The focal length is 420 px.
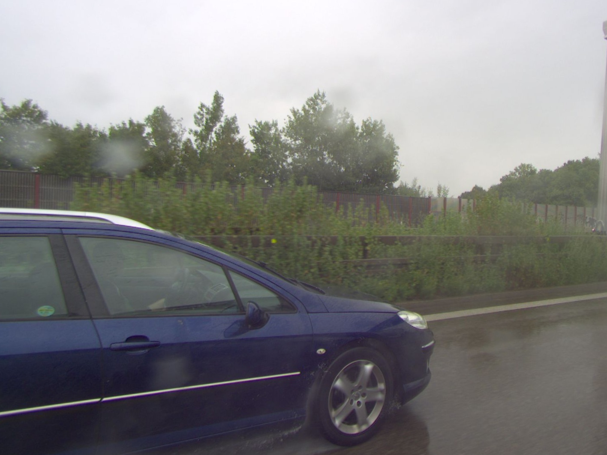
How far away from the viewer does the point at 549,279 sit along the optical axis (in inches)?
387

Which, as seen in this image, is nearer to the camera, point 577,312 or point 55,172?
point 577,312

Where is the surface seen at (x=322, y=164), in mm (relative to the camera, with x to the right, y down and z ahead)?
(1508, -4669, 32350)

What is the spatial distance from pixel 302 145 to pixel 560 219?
83.4 feet

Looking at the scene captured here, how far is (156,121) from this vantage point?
28.8 meters

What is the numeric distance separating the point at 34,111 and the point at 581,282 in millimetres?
29732

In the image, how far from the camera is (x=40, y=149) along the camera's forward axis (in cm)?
2436

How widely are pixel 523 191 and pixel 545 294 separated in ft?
7.95

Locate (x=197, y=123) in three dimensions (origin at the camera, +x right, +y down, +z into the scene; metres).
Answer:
(-8.22, -7.86, 33.25)

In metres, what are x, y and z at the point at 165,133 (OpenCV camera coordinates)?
(-9.27, -6.09, 28.85)

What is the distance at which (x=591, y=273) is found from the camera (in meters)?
10.8

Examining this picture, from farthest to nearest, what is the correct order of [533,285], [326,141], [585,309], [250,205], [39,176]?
[326,141] → [39,176] → [585,309] → [533,285] → [250,205]

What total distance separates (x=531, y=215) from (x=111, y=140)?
25.3 m

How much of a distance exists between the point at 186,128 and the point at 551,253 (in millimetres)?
28216

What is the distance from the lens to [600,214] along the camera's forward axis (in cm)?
1414

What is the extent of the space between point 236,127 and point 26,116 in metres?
13.3

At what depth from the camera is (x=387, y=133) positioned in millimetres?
36929

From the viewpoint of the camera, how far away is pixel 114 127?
30484mm

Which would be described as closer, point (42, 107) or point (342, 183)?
point (42, 107)

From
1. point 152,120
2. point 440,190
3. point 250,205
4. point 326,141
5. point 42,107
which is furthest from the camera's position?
point 440,190

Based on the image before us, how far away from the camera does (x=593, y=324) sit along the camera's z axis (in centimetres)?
1084

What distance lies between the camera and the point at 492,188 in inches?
409

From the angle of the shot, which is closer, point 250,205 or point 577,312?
point 250,205
